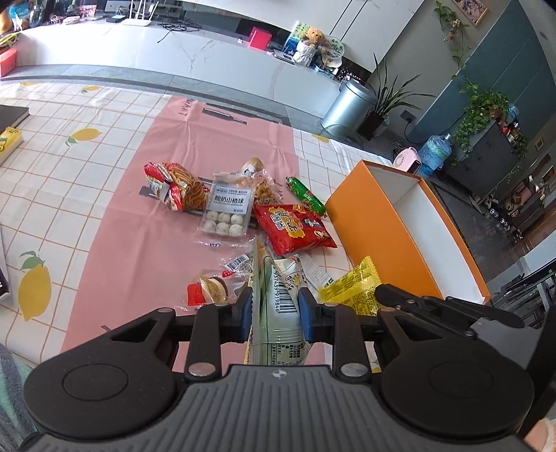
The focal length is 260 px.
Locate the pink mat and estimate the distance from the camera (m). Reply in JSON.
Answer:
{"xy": [139, 226], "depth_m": 0.283}

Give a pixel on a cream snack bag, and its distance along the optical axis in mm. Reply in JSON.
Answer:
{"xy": [283, 289], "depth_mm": 136}

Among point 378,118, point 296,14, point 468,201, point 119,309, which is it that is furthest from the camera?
point 468,201

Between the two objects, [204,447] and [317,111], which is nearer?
[204,447]

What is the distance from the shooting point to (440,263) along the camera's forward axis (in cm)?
45.4

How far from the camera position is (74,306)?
7.65 inches

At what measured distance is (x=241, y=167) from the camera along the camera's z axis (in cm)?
42.7

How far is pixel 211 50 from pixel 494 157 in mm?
3010

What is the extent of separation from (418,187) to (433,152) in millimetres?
2050

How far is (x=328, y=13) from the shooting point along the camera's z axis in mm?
1291

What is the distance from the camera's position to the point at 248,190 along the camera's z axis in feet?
1.11

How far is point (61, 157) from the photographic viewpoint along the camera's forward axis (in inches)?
10.85

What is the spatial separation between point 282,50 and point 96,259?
1.85 m

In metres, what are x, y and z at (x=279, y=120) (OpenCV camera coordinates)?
(0.006, -0.682, 1.480)

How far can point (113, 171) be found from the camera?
30.8 cm

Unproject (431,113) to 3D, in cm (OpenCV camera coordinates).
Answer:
(149.7, -116.3, 202.4)

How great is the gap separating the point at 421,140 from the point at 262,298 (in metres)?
2.81

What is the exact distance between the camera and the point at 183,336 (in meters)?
0.09

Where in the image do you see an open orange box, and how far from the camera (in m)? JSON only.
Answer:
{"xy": [382, 216], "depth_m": 0.349}

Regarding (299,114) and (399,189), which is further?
(299,114)
